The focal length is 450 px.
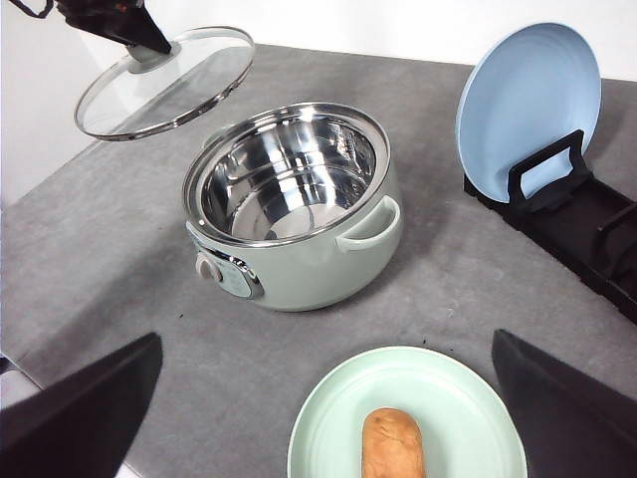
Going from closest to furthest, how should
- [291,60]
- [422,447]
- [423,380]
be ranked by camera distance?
1. [422,447]
2. [423,380]
3. [291,60]

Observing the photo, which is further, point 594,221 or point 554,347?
point 594,221

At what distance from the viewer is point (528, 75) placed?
0.520 m

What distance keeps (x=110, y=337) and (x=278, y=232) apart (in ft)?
0.808

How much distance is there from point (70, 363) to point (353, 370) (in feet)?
1.174

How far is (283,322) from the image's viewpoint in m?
0.528

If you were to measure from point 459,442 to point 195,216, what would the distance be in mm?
341

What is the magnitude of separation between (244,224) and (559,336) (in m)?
0.379

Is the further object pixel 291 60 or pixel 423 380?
pixel 291 60

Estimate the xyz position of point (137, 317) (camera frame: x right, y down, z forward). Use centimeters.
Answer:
(-24.2, 10.2, 57.9)

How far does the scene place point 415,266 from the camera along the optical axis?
0.541 m

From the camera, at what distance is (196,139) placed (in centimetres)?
82.9

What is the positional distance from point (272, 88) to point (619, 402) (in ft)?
2.950

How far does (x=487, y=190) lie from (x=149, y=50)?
413 millimetres

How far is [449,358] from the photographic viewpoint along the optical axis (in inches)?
16.89

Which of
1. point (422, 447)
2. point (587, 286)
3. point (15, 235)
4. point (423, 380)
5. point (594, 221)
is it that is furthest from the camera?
point (15, 235)

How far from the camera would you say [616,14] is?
62.2 centimetres

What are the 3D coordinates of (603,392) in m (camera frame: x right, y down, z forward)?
(0.049, 0.027, 0.080)

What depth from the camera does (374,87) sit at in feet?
2.691

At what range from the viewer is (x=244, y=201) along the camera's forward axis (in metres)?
0.583

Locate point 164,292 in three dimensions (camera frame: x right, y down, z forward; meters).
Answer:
(-0.215, 0.072, 0.598)

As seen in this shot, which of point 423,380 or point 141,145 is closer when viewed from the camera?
point 423,380

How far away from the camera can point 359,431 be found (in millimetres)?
421
